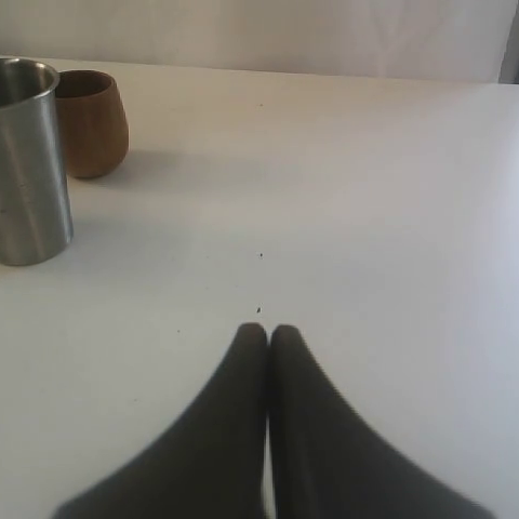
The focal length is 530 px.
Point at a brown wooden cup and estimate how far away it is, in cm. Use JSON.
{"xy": [94, 130], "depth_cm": 42.7}
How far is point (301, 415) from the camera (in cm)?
8.0
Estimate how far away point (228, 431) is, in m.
0.075
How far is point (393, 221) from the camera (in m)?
0.421
